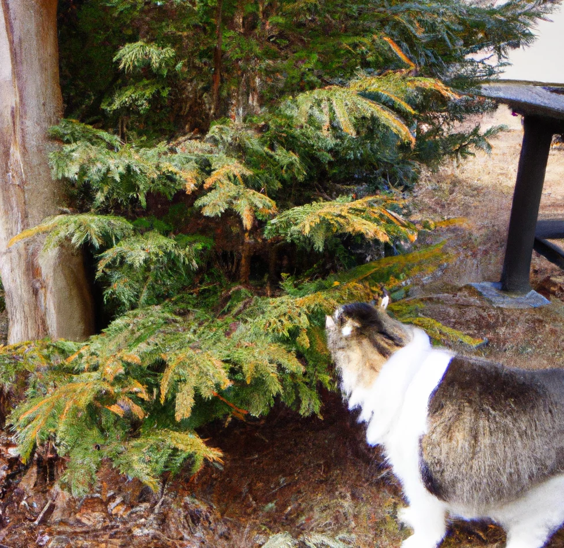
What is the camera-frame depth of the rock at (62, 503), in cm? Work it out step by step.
Opposite edges: (60, 488), (52, 523)
Real size across the line of sight ≈ 21.1 cm
Size in the image = √((60 − 52)² + (523 − 488)²) = 36 px
Focal length ≈ 410 px
Depth = focal length × real size ÷ size in the image = 410 × 21.1 ÷ 36 = 240.3 cm
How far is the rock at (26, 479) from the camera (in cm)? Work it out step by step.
Opposite edges: (36, 462), (21, 489)
Real size across the line of sight ≈ 19.8 cm
Size in the image = √((36 − 21)² + (489 − 462)²) = 31 px
Depth = focal length × real size ÷ size in the image = 410 × 19.8 ÷ 31 = 261.9 cm
